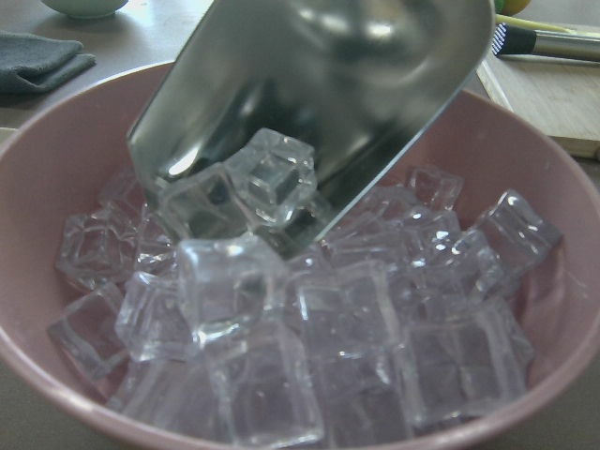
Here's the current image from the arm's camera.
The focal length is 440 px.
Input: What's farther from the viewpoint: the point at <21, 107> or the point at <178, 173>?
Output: the point at <21, 107>
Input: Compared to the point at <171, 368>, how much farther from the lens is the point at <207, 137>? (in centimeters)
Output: approx. 5.0 cm
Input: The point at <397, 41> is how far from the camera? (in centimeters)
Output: approx. 16.7 cm
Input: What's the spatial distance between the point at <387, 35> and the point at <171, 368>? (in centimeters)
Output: approx. 14.2 cm
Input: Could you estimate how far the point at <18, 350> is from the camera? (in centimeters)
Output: approx. 8.9 cm
